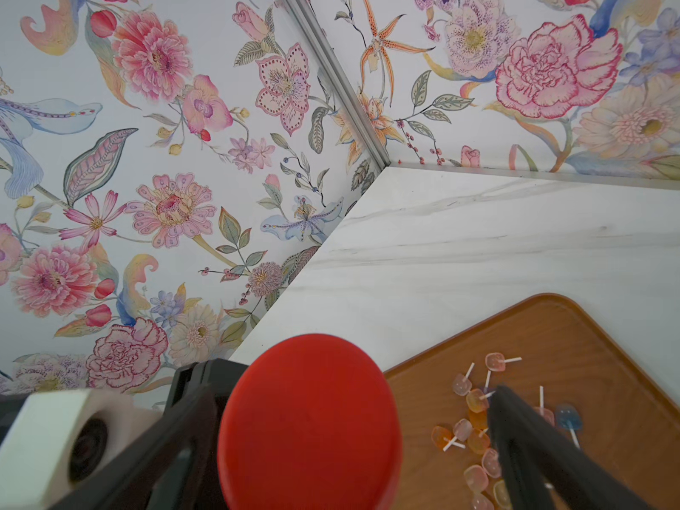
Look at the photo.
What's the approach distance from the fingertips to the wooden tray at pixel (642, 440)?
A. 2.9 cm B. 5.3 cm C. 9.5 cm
C
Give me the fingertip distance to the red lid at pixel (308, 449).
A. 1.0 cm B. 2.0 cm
B
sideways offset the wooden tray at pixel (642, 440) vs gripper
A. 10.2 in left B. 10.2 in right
B
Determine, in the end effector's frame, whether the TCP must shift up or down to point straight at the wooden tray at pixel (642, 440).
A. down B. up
A
